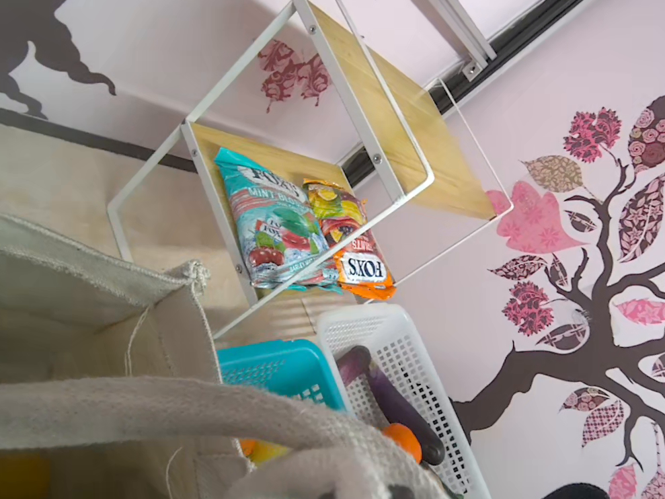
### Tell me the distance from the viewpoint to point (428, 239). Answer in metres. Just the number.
0.87

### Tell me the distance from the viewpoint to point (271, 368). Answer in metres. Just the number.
0.51

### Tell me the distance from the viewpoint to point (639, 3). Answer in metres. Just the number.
0.68

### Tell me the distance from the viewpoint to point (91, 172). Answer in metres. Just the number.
0.57

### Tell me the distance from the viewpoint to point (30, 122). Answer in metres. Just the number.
0.57

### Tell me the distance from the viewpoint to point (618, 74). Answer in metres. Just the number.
0.69

